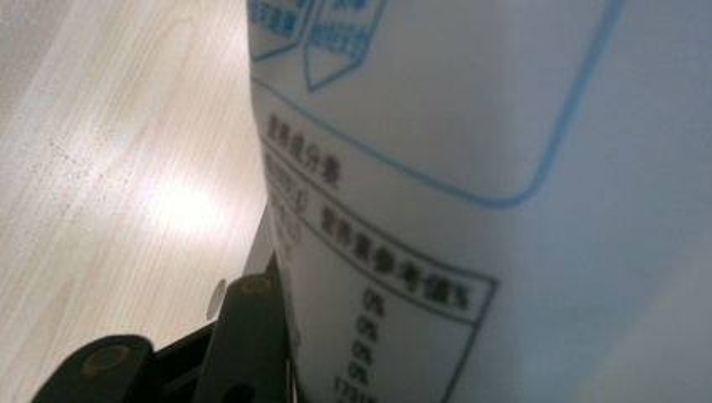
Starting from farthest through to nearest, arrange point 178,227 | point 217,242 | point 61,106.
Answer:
1. point 217,242
2. point 178,227
3. point 61,106

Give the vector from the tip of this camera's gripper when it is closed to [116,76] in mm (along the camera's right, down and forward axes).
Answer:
(-115, -62, 49)

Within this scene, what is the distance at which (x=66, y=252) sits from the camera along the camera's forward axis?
157mm

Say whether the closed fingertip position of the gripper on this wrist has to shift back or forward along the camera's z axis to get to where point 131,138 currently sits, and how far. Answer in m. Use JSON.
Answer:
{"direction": "forward", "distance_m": 0.070}

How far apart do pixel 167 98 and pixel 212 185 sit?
0.106 meters

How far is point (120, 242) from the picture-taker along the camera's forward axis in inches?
7.62

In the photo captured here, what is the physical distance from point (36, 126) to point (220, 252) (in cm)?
24.3

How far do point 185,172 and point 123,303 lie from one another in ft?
0.292

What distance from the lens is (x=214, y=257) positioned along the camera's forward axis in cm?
34.5

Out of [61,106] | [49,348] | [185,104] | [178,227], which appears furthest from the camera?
[178,227]

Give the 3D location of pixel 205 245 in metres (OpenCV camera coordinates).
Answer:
(-0.130, 0.039, 0.315)

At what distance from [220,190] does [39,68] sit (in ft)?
0.645

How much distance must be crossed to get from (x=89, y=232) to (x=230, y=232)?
0.207m

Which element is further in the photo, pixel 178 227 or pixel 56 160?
pixel 178 227

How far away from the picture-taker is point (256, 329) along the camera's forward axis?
0.238ft

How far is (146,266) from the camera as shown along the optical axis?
22.8 cm

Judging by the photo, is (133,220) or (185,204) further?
(185,204)

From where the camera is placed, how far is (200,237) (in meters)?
0.300

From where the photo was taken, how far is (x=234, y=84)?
29.0 cm

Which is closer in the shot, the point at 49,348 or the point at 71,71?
the point at 71,71

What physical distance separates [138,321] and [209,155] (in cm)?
12.4

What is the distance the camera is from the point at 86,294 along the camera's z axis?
0.177 metres

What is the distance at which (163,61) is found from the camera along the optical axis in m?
0.193

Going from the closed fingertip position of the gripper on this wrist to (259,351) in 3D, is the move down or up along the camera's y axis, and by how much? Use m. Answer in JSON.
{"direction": "down", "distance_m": 0.021}

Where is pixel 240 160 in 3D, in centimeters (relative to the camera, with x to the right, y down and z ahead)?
(-11.0, -3.9, 35.0)

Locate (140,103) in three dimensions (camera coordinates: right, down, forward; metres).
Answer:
(-0.108, -0.049, 0.182)

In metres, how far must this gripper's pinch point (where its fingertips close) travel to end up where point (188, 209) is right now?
0.202
